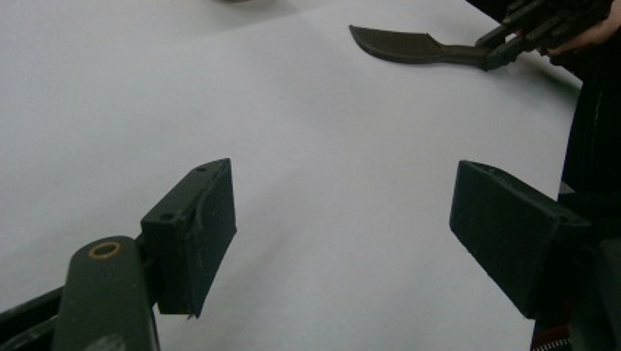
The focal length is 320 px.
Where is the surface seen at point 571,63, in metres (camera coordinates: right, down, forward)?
(0.364, -0.154, 0.435)

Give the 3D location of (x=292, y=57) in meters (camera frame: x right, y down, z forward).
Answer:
(-0.014, -0.095, 0.257)

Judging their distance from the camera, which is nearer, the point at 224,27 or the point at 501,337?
the point at 501,337

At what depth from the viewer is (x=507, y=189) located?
8.1 centimetres

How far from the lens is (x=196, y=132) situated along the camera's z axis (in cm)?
18.5

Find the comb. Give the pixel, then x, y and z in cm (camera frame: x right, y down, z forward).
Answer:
[410,48], at (10.5, -13.0, 32.5)

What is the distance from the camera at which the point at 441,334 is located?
0.165 metres

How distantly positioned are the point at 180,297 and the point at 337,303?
0.102 meters

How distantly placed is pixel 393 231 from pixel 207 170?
0.134 metres

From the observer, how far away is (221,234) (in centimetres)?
9.2

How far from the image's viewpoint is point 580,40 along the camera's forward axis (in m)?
0.342

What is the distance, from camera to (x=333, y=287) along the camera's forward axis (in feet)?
0.525

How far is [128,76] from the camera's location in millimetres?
191

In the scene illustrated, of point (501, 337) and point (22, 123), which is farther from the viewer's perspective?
point (501, 337)

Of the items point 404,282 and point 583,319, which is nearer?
point 583,319

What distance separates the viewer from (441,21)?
405mm

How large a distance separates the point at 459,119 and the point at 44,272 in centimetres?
30.7
